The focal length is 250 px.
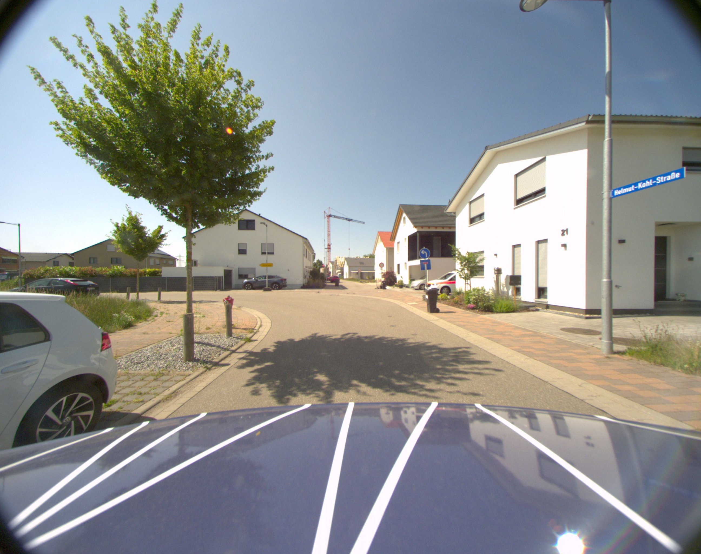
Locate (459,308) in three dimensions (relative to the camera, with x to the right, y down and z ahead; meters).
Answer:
(4.93, 1.31, 11.31)

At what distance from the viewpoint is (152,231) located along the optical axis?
15.2 metres

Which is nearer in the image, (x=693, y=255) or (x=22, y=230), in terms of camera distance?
(x=693, y=255)

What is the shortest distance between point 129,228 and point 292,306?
11641 mm

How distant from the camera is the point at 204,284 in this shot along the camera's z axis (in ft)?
79.6

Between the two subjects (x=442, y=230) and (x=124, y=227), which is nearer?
(x=124, y=227)

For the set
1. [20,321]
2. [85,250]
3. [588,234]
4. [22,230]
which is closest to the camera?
[20,321]

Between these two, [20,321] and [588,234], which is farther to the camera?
[588,234]

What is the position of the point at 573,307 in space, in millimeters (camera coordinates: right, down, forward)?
(7106, 876, 7880)

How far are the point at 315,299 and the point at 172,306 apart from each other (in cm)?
829

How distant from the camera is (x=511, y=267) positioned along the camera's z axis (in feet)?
35.6

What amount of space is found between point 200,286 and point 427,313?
74.1ft

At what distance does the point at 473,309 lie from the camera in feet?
32.1

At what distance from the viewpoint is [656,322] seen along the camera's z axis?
7122 mm

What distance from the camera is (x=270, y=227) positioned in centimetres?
2881

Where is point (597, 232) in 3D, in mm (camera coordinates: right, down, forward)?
(7312, -1405, 7333)

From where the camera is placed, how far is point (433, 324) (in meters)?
8.20

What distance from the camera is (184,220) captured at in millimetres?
5156

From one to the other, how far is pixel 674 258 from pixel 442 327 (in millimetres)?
8474

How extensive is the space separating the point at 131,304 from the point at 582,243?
1663 centimetres

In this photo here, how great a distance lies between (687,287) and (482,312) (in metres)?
6.26

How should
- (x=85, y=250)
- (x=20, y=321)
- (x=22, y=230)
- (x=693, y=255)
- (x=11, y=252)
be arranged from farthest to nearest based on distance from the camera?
(x=11, y=252) → (x=85, y=250) → (x=22, y=230) → (x=693, y=255) → (x=20, y=321)

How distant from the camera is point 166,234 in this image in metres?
16.5
